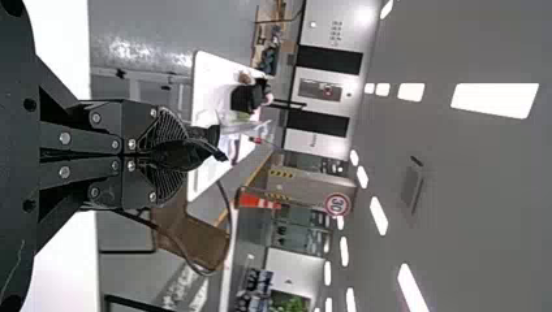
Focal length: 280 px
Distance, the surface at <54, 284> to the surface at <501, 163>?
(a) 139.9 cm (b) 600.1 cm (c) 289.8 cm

(c)

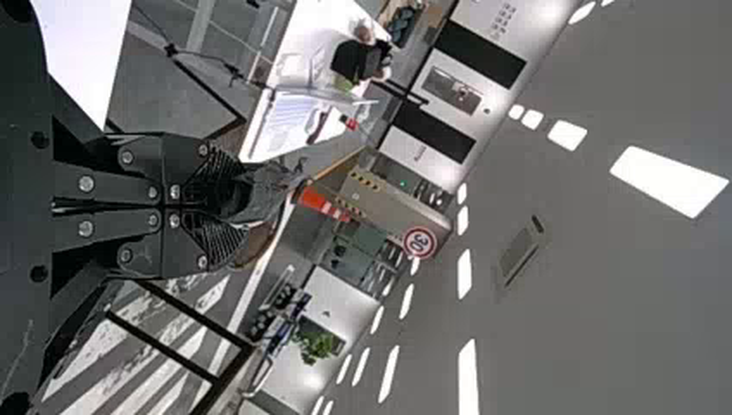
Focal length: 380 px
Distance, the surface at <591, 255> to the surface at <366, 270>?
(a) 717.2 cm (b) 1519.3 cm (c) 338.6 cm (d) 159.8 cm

(a)

